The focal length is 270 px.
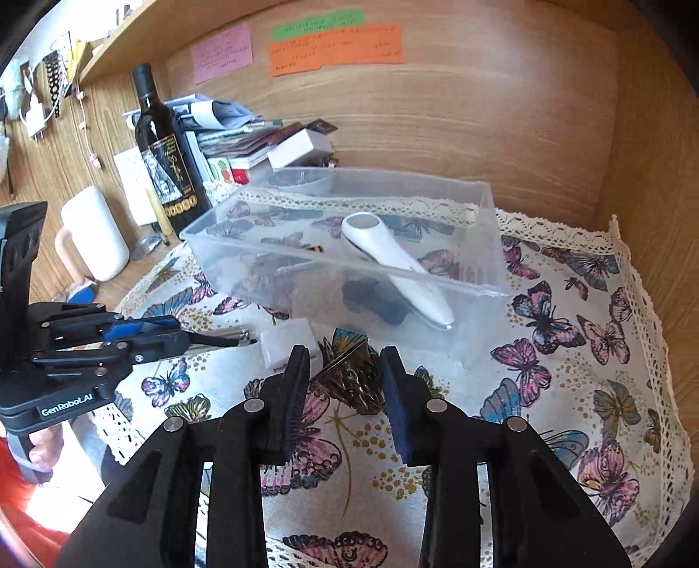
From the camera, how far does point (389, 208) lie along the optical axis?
0.322 metres

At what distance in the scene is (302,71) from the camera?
0.301 m

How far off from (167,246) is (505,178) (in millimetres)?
528

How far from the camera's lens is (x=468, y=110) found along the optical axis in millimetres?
271

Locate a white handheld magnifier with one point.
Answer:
[393,262]

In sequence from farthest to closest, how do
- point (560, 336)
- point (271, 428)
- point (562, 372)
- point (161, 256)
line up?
point (161, 256)
point (560, 336)
point (562, 372)
point (271, 428)

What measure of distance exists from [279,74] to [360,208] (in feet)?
0.861

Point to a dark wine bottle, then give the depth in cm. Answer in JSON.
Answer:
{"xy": [164, 162], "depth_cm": 27.2}

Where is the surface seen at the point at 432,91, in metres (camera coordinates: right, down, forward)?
(0.118, -0.262, 0.271)

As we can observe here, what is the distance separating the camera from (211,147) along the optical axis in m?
0.306

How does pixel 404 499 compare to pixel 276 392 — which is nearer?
pixel 276 392

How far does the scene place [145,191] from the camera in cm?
34.5

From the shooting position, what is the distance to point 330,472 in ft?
0.432

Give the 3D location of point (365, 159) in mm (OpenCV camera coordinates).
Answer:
(35, -199, 377)

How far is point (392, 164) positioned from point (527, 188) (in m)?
0.209

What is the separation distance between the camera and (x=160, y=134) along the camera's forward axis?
9.82 inches

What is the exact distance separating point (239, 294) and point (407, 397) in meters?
0.196

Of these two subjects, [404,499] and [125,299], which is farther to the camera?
[125,299]

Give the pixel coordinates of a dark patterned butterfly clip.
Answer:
(350, 376)

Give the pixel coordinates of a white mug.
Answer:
(94, 236)

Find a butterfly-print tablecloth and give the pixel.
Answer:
[568, 393]

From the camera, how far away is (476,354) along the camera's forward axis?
16.9 centimetres
